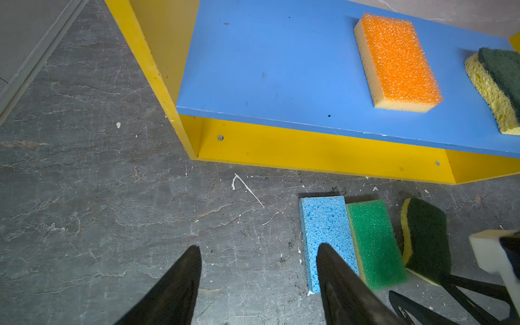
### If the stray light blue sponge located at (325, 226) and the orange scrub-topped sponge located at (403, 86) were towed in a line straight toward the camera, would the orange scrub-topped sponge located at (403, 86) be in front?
Yes.

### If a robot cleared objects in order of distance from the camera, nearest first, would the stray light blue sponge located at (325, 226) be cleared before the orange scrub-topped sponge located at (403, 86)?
No.

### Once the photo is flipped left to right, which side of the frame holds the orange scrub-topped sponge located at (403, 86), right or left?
Left.

